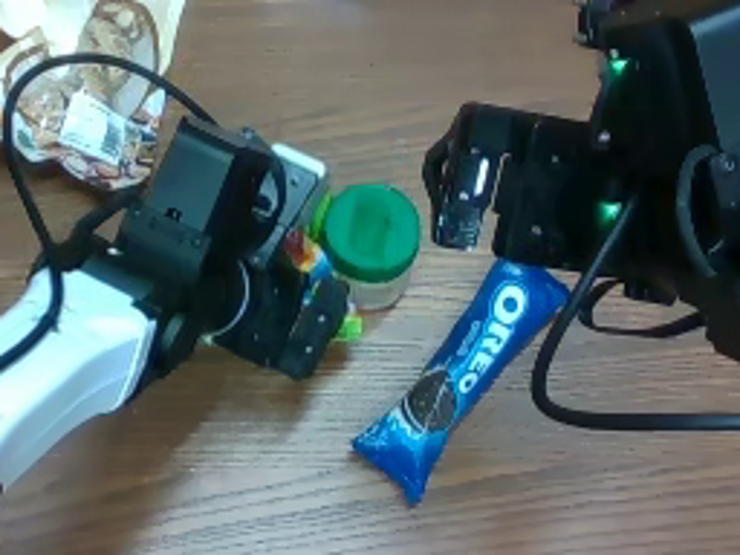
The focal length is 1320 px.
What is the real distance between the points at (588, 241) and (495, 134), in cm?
6.5
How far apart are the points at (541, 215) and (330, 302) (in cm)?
24.9
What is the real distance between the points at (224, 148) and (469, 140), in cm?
14.6
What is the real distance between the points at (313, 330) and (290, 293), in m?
0.032
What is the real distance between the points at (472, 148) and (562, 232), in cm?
5.5
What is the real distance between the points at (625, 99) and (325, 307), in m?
0.348
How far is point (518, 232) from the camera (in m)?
0.588
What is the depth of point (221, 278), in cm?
76.1
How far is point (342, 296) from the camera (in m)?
0.822
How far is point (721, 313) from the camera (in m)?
0.450
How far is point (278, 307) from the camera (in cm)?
81.1
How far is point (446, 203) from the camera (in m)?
0.604
